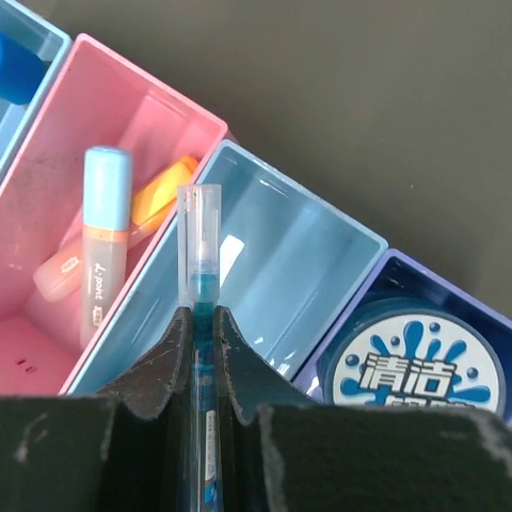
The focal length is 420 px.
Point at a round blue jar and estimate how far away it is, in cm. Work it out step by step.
Pixel: (402, 351)
Edges: (328, 348), (497, 357)
Size in pixels = sqrt((497 - 328)**2 + (357 - 348)**2) = 169 px
Actual size ~ 5.8 cm
Distance = focal length * actual size / size in pixels = 420 * 5.8 / 169 = 14.4 cm
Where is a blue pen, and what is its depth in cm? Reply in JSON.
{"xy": [198, 202], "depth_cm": 13.6}
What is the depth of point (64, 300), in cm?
25.3
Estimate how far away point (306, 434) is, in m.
0.032
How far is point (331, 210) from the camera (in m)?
0.155
